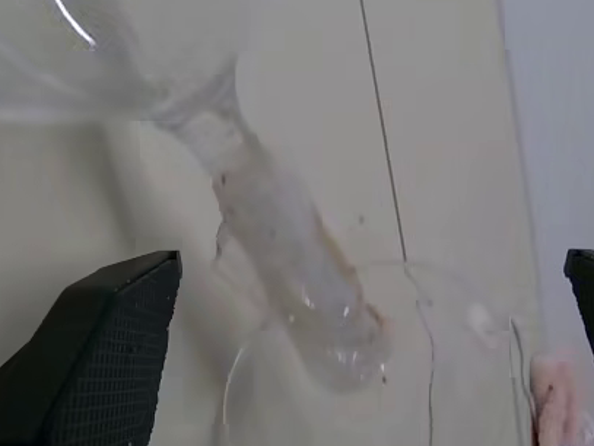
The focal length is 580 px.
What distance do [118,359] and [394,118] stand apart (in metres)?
0.228

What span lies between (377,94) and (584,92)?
0.326 meters

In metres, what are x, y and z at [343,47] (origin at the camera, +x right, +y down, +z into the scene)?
(0.020, -0.075, 0.244)

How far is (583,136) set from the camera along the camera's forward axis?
1.672 ft

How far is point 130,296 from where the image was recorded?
0.079m

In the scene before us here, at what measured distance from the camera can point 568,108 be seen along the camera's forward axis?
1.673 feet

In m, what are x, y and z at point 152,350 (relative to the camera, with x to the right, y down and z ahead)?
(-0.022, 0.020, 0.089)

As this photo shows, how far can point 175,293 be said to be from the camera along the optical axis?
10.3 centimetres

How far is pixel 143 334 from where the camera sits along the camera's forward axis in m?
0.084

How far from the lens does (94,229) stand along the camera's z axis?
0.126m

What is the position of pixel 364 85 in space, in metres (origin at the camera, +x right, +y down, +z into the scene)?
(0.030, -0.062, 0.257)

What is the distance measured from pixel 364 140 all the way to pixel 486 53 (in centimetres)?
26.0

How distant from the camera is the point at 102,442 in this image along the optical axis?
0.069 metres

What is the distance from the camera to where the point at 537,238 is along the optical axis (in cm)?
55.1

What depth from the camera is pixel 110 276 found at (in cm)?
8.3
